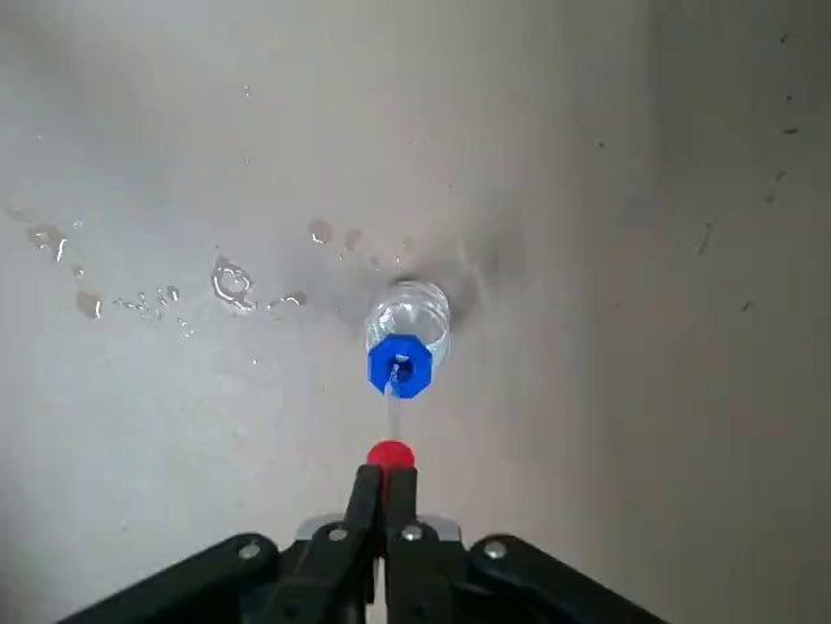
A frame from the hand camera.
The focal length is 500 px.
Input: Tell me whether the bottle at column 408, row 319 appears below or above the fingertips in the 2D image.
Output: above
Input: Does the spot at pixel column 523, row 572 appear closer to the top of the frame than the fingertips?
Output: no
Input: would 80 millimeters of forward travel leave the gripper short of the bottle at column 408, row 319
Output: yes
